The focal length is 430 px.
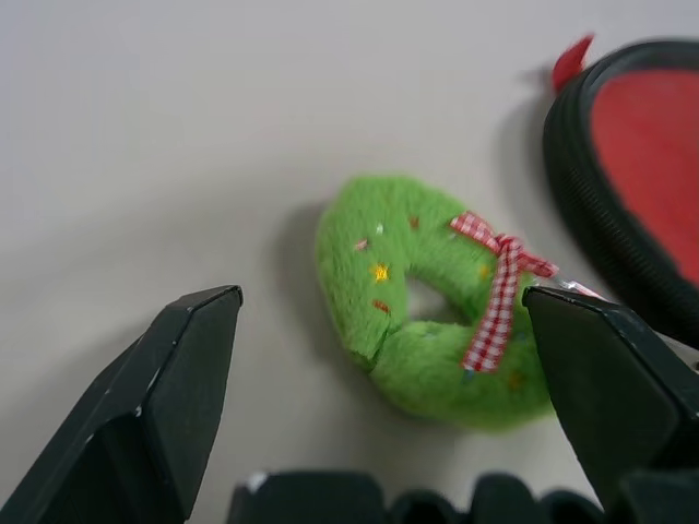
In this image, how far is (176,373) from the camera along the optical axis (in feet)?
0.215

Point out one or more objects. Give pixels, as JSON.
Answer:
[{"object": "small fluffy green ring", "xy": [431, 317]}]

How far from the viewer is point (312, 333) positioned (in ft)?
0.366

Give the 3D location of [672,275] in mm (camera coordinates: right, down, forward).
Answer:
(95, 3, 125)

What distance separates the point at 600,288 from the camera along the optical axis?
139 mm

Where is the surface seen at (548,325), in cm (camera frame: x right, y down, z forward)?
(4.2, 1.3, 9.0)

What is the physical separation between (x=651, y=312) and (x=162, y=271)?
141 millimetres

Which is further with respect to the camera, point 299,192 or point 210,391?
point 299,192

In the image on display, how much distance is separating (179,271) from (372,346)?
0.176 ft

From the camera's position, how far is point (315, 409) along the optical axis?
0.102 meters

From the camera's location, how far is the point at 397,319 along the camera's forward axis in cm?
10.8

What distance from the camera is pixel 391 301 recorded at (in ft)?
0.357

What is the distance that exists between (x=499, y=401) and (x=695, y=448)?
1.66 inches

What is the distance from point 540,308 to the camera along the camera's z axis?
0.312ft

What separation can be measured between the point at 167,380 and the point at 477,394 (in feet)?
0.223

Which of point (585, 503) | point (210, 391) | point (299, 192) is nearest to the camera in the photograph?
point (585, 503)

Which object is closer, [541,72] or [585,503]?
[585,503]

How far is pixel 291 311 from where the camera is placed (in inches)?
4.46
